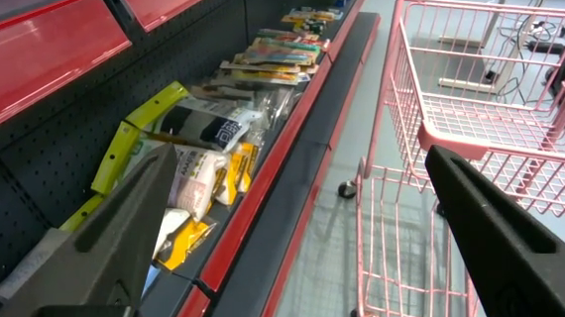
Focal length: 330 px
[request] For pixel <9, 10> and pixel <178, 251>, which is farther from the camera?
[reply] pixel <178, 251>
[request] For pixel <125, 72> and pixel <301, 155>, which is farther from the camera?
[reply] pixel <301, 155>
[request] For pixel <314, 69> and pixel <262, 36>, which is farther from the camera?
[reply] pixel <262, 36>
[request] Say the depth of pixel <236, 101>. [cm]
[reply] ~78.8 centimeters
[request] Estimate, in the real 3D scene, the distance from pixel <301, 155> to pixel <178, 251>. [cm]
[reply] ~79.6 centimeters
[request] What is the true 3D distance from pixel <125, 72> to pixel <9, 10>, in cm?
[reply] ~54.1 centimeters
